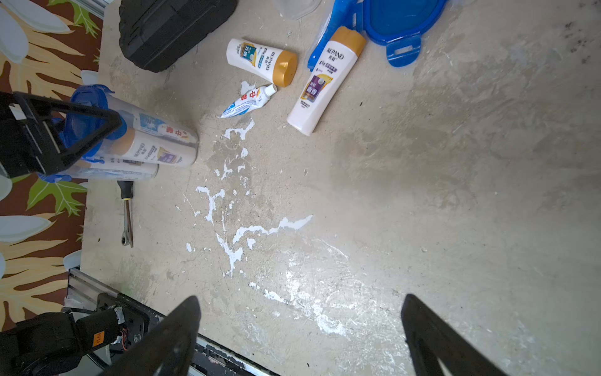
Operator: Tell me how wide the bottle at x=345, y=46 is. Measure in meters. Tell me briefly.
Robot: About 0.036 m across.
Operator: Please identify which of the screwdriver and the bottle at x=345, y=46 is nearest the camera. Tell me briefly.
Robot: Looks like the bottle.
Operator: Let me know the depth of the blue clip lid at x=90, y=94. Measure in meters. Tell me briefly.
Robot: Estimated at 0.258 m.
